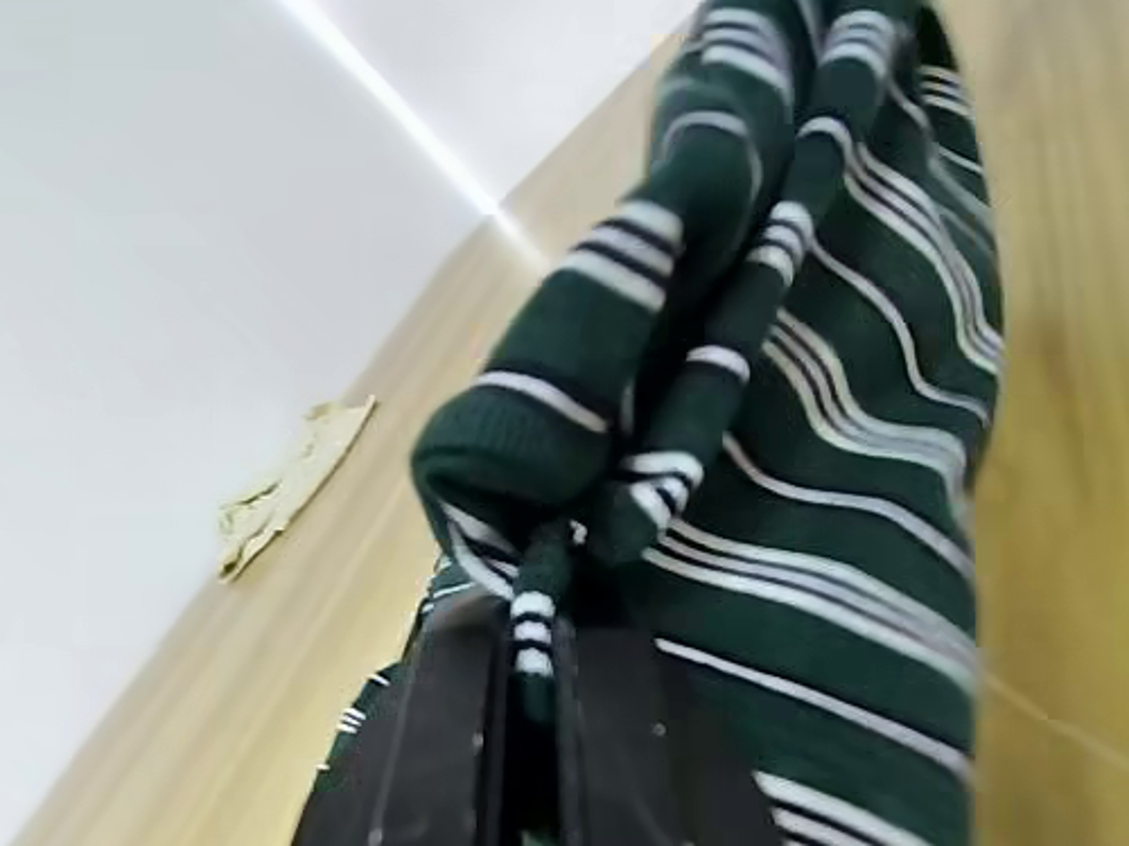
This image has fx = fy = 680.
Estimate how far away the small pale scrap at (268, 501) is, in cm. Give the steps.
Real size ≈ 21.0 cm
Edges: (221, 553), (356, 407)
Apparent size = √((356 - 221)² + (553 - 407)²) = 199 px
Depth = focal length × real size / apparent size = 680 × 21.0 / 199 = 71.8 cm
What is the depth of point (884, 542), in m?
0.110
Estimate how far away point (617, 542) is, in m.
0.089
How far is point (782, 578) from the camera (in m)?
0.101
